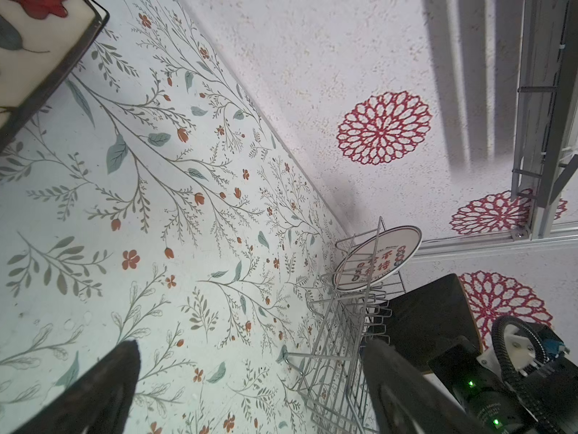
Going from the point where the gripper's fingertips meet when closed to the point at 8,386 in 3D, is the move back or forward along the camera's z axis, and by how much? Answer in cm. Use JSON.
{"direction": "forward", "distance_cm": 2.8}

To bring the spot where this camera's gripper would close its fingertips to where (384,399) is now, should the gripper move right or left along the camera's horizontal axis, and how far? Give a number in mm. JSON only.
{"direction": "right", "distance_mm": 49}

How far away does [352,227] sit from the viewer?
31.76 inches

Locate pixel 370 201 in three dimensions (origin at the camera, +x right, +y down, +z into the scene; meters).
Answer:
(0.216, -0.040, 0.714)

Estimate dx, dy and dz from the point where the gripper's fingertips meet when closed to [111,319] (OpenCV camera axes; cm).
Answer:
(-12.7, 2.6, 8.2)

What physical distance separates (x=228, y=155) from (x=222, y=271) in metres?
0.155

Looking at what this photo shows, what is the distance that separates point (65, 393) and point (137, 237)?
174mm

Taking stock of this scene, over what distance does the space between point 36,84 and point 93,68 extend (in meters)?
0.077

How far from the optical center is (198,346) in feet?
0.790

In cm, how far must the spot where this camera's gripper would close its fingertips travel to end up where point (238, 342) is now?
22.4

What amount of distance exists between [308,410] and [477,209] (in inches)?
24.25

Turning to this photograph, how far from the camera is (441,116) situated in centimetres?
50.1

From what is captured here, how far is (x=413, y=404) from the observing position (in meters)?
0.080

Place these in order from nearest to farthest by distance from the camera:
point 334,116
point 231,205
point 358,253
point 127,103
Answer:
point 127,103
point 231,205
point 334,116
point 358,253

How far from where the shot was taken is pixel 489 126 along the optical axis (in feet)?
1.679

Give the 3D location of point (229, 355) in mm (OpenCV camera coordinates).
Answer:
(-71, 150, 275)

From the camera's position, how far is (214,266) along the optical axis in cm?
28.0

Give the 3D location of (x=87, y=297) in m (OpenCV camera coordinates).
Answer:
(-0.154, 0.057, 0.164)

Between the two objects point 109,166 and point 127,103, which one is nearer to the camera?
point 109,166

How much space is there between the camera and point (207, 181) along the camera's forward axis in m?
0.297

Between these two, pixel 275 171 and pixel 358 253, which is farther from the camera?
pixel 358 253

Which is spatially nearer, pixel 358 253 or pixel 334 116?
pixel 334 116

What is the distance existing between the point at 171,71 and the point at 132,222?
0.188 meters

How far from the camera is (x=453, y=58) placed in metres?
0.420

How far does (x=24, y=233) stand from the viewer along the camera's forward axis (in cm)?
13.8

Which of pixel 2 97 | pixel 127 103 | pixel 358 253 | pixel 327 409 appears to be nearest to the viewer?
pixel 2 97

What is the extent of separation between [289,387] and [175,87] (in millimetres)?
419
